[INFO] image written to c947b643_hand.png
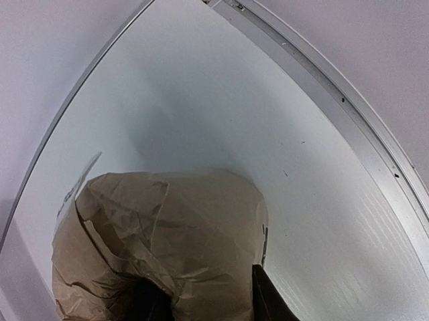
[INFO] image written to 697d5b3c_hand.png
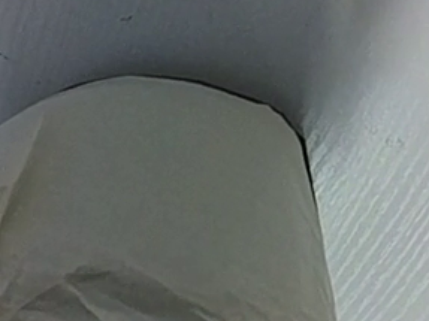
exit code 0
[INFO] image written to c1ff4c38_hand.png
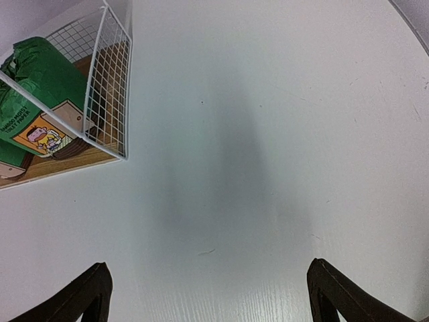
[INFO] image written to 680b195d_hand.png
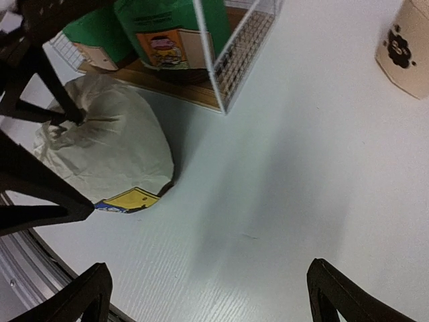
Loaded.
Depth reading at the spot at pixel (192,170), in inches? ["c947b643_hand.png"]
Roughly 7.6 inches from the viewpoint.
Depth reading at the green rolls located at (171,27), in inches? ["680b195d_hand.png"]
Estimated at 7.4 inches.
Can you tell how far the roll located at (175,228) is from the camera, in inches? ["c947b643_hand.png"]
It's about 2.8 inches away.
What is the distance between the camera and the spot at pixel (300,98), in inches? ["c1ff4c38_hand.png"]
Depth: 9.4 inches.
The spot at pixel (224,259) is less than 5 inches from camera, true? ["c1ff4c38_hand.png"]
Nope
